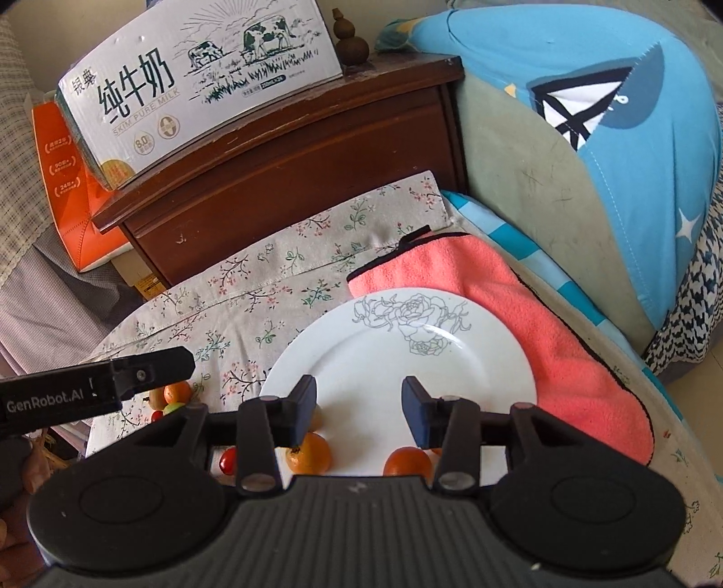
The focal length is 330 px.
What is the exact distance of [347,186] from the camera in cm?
40.2

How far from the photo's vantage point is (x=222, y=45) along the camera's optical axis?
0.289m

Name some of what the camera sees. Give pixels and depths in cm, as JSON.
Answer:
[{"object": "pink towel", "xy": [520, 316], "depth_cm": 22.7}, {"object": "white plate", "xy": [383, 357], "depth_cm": 25.9}]

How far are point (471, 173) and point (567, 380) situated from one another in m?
0.327

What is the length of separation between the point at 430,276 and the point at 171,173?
0.303 metres

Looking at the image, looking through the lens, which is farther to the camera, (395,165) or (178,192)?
(395,165)

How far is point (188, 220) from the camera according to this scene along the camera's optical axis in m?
0.382

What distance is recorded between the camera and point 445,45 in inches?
12.22

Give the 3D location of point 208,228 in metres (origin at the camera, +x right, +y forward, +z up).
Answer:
(-0.189, 0.396, 0.097)

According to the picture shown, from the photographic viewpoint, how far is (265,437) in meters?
0.074

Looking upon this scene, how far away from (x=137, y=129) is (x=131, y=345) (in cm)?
30.0

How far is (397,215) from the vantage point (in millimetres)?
398

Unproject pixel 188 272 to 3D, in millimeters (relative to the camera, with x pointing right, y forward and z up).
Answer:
(-236, 430, 45)

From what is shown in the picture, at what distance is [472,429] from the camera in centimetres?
7.7

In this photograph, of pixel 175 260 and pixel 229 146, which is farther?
pixel 175 260

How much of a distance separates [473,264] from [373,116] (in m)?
0.209

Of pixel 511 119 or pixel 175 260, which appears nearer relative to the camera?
pixel 511 119

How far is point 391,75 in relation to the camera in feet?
1.005
